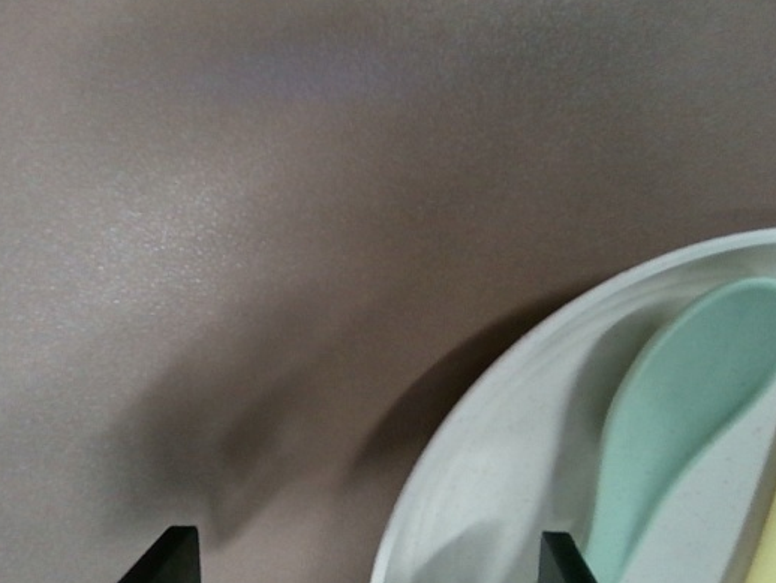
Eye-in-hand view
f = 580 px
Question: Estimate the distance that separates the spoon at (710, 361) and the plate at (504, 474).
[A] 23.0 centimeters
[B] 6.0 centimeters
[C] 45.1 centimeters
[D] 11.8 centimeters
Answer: B

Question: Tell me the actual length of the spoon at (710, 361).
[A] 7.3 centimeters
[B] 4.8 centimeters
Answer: A

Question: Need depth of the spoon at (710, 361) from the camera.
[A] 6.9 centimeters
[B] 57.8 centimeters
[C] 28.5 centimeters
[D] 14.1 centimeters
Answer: D

